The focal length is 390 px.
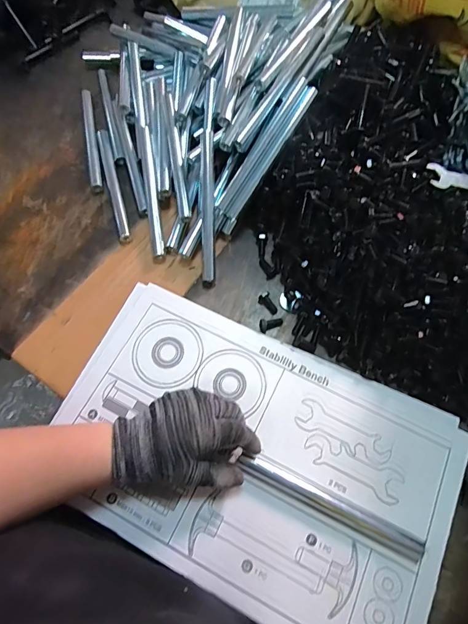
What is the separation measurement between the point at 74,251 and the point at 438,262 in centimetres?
40.9

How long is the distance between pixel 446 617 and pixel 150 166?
55.0cm

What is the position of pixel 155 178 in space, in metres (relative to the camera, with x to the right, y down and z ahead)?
(-0.099, -0.167, 0.485)

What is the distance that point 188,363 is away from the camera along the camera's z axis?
407 mm

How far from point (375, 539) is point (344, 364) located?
16.3 centimetres

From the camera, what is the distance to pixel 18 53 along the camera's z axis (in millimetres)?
614

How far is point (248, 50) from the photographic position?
1.667 ft

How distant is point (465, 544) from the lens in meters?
0.350

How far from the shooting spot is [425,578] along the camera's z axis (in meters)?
0.332

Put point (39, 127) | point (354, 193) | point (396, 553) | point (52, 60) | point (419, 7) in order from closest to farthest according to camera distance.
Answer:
point (396, 553) → point (354, 193) → point (419, 7) → point (39, 127) → point (52, 60)

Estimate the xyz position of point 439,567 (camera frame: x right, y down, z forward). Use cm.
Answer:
(17.8, 22.1, 33.5)

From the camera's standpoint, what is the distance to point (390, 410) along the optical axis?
389 millimetres

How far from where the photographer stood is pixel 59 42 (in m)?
0.625

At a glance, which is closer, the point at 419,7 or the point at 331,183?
the point at 331,183

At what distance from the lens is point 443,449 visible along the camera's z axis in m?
0.376

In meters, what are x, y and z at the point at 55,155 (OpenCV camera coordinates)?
(-0.245, -0.215, 0.532)

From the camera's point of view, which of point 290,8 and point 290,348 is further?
point 290,8

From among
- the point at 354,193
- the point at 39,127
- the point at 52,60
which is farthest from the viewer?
the point at 52,60

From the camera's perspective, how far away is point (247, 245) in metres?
0.471

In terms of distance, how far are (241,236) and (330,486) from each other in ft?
0.955

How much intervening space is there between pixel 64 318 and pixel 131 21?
563 millimetres

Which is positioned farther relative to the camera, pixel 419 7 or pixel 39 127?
pixel 39 127

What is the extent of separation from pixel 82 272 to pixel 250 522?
0.325 m
